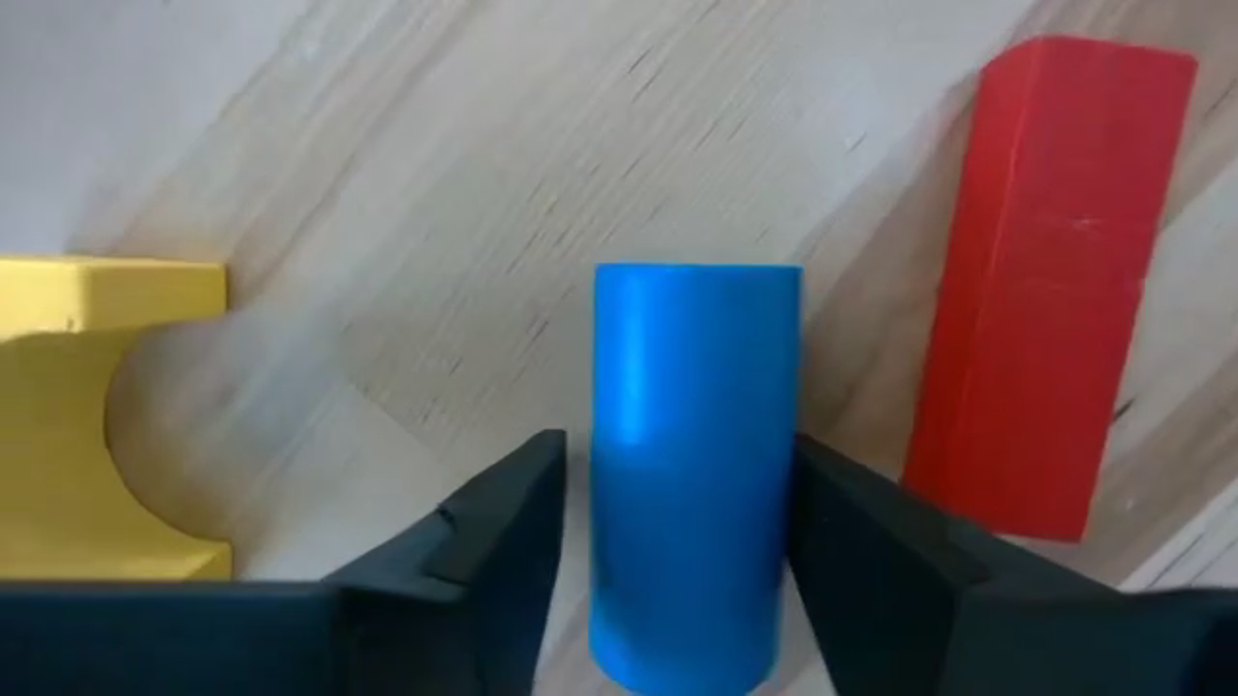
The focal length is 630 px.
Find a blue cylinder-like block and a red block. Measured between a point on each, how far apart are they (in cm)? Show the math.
Blue cylinder-like block: at (699, 321), depth ≈ 8.6 cm
Red block: at (1080, 103), depth ≈ 9.1 cm
Difference in the image plane ≈ 6.5 cm
Depth difference = 9.1 - 8.6 = 0.5 cm
Total distance = √(difference in the image plane² + depth difference²) = √(6.5² + 0.5²) = 6.5 cm
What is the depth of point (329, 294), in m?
0.115
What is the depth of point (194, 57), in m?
0.108
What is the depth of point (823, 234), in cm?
11.3
